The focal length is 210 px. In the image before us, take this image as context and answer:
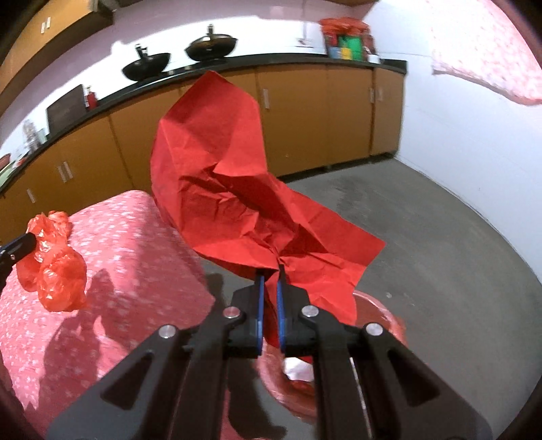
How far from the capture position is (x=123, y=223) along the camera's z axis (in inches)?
11.55

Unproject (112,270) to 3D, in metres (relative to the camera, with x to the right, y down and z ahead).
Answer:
(-0.209, 0.066, 0.212)

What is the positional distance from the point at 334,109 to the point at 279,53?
0.70 metres

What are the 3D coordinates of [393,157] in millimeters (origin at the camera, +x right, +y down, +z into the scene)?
(1070, -555, 1515)

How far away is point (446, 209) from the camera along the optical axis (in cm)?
94.2

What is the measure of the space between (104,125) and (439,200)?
1957mm

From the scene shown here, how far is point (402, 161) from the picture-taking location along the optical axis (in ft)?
4.70

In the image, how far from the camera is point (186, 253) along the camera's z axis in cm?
54.0

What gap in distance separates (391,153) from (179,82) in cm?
166.5

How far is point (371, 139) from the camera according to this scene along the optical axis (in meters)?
1.29

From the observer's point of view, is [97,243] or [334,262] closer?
[334,262]

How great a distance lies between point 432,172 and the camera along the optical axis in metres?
1.17

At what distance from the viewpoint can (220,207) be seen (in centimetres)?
11.1

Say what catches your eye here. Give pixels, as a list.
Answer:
- orange bag [54,267]

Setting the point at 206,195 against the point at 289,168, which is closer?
the point at 206,195

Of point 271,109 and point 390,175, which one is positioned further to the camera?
point 390,175

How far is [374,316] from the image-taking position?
365mm

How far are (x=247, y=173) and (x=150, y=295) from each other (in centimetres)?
25.7
